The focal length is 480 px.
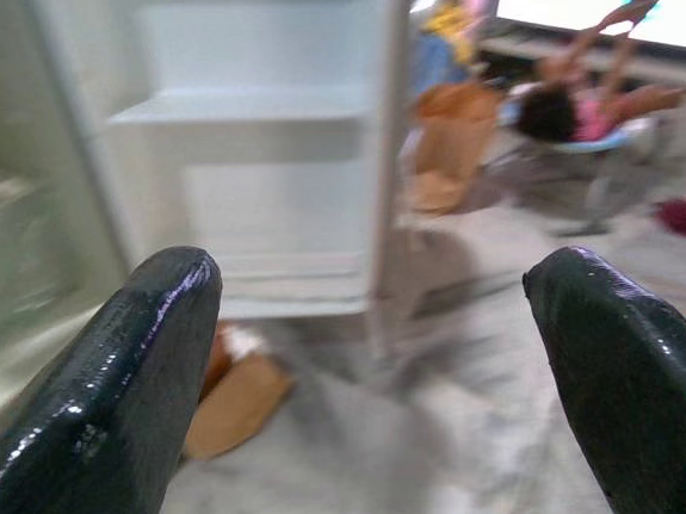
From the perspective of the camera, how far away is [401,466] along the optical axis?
89.0cm

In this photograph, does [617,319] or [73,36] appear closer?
[617,319]

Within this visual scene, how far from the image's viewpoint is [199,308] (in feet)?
0.28

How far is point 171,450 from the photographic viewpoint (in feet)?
0.27

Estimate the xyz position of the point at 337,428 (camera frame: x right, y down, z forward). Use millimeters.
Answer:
(-12, 332, 937)

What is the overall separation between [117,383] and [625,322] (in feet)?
0.24

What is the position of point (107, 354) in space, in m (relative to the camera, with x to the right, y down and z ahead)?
(-0.031, 0.013, 0.063)

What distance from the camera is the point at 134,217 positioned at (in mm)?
730

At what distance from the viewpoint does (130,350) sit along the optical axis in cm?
6.4

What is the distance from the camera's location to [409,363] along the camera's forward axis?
41.53 inches

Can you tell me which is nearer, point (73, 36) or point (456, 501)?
point (73, 36)

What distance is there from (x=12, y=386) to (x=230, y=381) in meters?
0.37

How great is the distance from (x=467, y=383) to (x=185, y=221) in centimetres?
65.6

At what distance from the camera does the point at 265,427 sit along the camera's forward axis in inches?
36.83

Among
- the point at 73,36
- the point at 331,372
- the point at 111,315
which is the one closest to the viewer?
the point at 111,315

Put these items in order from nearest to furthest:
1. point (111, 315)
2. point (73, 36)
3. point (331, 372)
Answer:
point (111, 315), point (73, 36), point (331, 372)

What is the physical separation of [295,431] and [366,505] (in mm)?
186

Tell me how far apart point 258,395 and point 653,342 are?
0.94 meters

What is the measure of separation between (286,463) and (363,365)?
260 millimetres

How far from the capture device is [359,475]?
2.880 ft

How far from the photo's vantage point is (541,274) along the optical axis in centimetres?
10.0

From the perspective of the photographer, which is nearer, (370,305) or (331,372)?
(370,305)

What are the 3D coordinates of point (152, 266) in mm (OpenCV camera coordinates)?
(-33, 2, 83)
